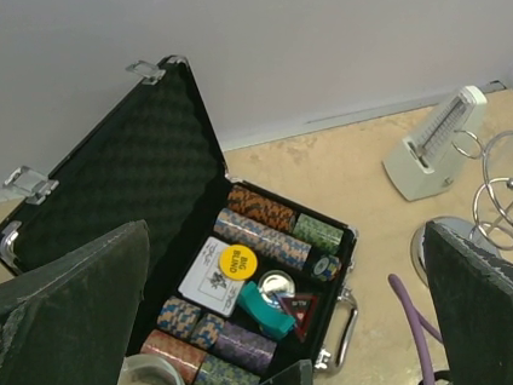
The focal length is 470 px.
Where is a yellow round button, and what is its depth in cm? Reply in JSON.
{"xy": [236, 259], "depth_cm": 62.4}
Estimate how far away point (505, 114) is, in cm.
102.0
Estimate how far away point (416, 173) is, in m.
0.77
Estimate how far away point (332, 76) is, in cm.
82.8
